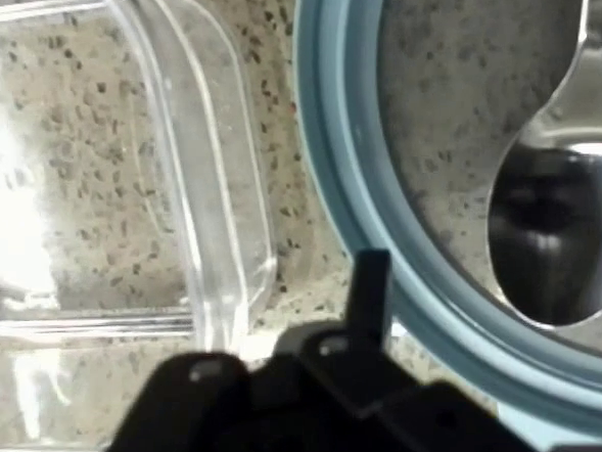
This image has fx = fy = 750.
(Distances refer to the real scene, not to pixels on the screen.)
d(pixel [123, 54], pixel [38, 217])	6.3 cm.
spoon position in the image	[583, 132]
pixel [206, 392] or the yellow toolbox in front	Yellow toolbox not found.
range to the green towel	Not in view.
pixel [98, 238] z-depth	25.3 cm.
